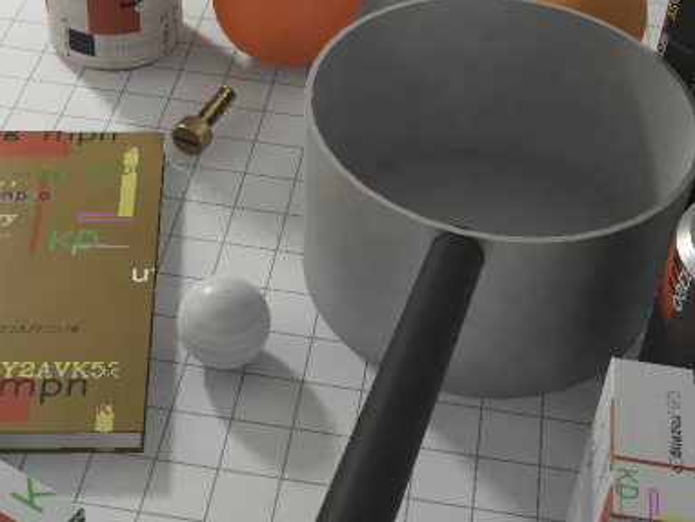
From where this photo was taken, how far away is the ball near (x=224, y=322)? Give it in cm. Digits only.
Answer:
55.5
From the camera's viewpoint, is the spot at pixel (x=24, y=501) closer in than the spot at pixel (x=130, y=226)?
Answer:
Yes
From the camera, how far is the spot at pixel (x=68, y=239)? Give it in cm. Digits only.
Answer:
61.4
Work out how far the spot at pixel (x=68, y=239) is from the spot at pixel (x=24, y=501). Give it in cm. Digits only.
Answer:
15.3
